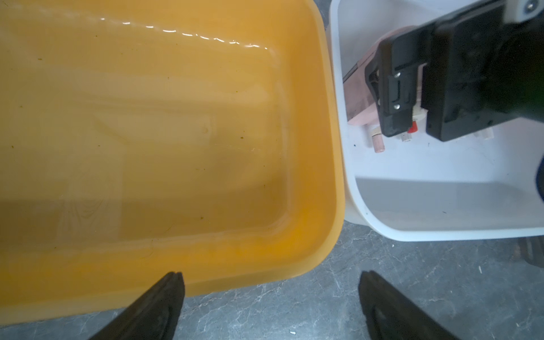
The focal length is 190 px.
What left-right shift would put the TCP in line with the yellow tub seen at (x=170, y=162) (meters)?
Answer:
From here, 0.097 m left.
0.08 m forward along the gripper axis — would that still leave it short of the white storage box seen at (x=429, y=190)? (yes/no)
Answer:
yes
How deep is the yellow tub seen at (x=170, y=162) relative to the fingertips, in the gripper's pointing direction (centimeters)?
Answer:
10.8 cm or so.
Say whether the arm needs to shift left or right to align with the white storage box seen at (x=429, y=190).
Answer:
The answer is right.
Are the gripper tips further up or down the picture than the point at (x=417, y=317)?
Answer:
In the picture, the gripper tips appear further up.
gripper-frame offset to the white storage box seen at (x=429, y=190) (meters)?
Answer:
It's 0.220 m right, 0.052 m down and 0.160 m forward in the gripper's frame.
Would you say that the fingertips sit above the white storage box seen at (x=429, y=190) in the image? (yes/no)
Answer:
No.
